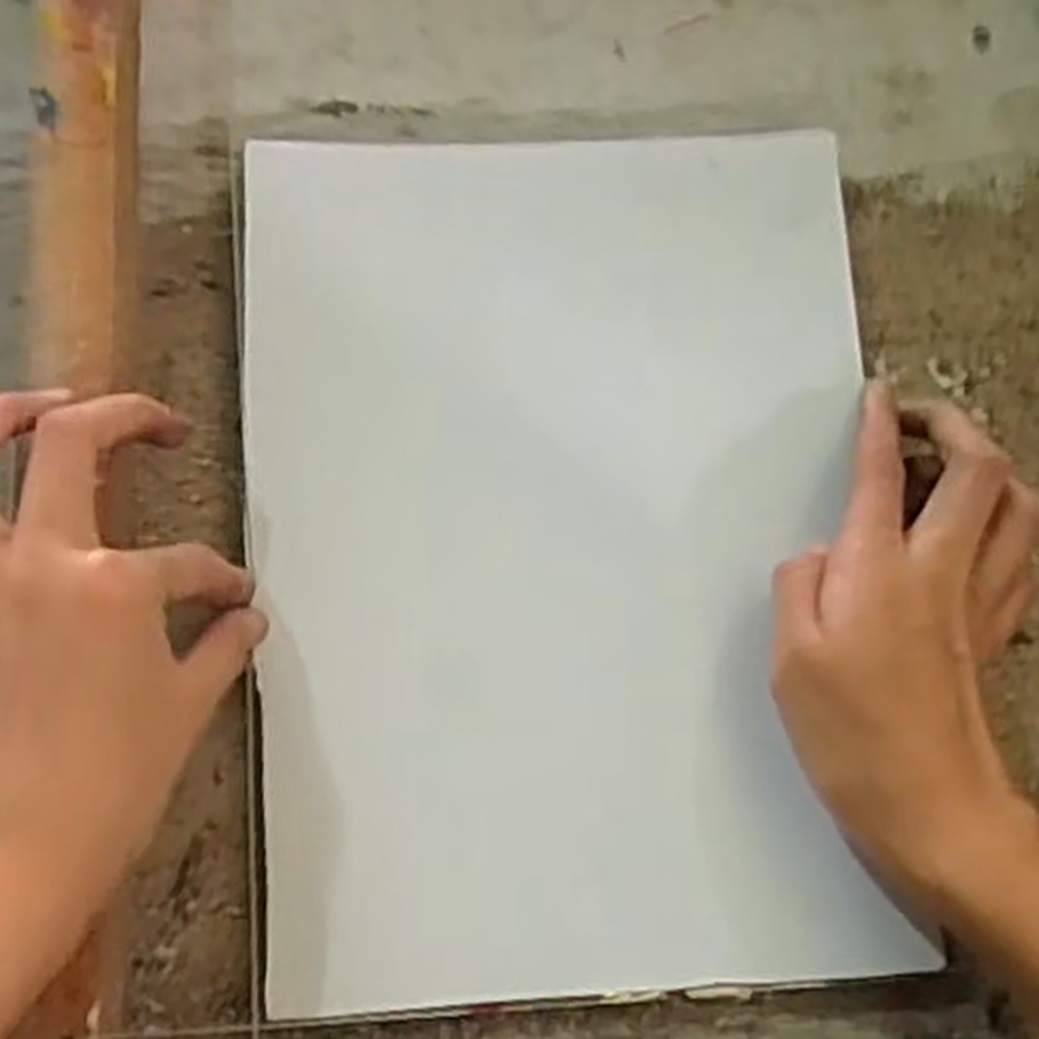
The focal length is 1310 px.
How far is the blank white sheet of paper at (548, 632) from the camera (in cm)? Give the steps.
Edge pixels: (598, 140), (604, 1002)
Real size ≈ 26.6 cm
Apparent size = √((604 − 598)² + (1002 − 140)²) = 862 px
Distance from the camera = focal length × real size / apparent size = 1310 × 26.6 / 862 = 40.4 cm
